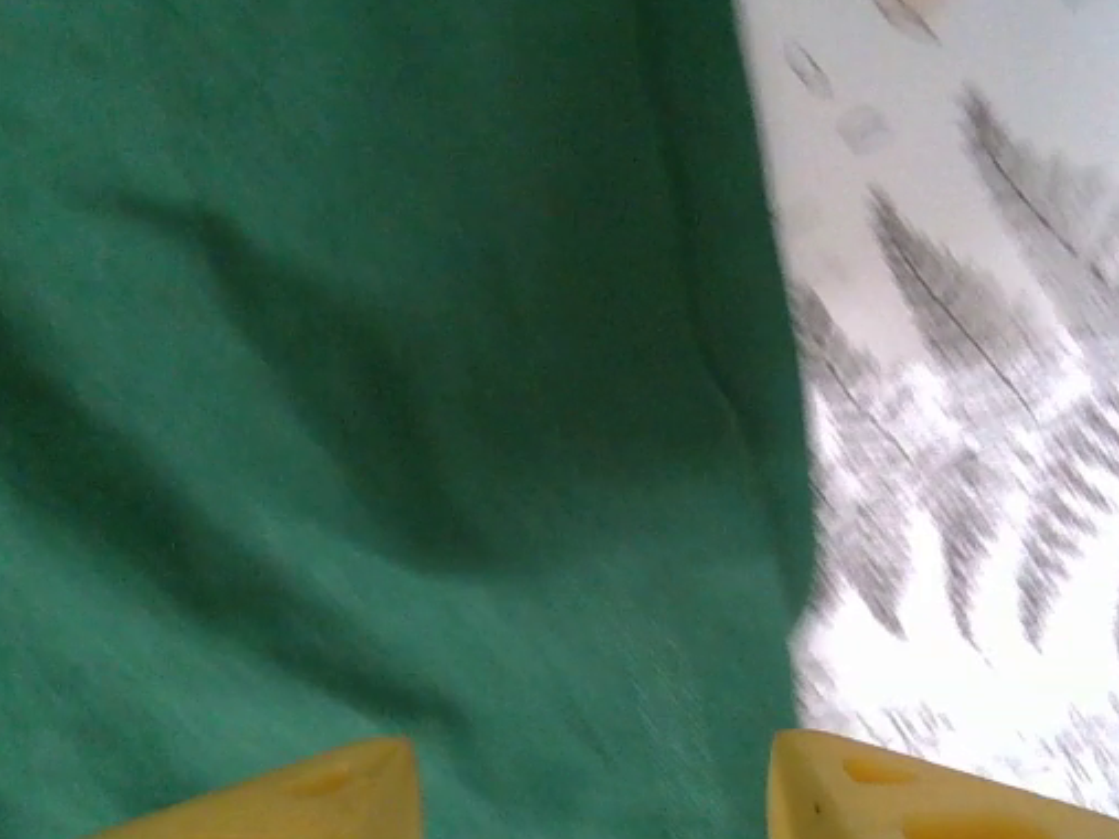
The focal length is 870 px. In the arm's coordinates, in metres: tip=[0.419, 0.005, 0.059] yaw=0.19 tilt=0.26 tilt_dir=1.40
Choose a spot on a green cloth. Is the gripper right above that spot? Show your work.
Green cloth: pixel (336, 385)
Where the gripper would land: (562, 610)
Gap right in the picture ≈ -0.033 m
Gap up in the picture ≈ 0.038 m
Picture right, in the arm's axes = (cos(yaw), sin(yaw)) = (cos(0.19), sin(0.19)) = (0.982, 0.189)
Picture up, in the arm's axes = (-sin(yaw), cos(yaw)) = (-0.189, 0.982)
Move = gap right × picture right + gap up × picture up = -0.033 × (0.982, 0.189) + 0.038 × (-0.189, 0.982) = (-0.040, 0.031) m
Target = tip + move = (0.419, 0.005) + (-0.040, 0.031) = (0.379, 0.036) m
Distance to move = √((-0.040)² + 0.031²) = 0.051 m
Lined up (within 0.02 m)? 0.051 ≥ 0.02, so no
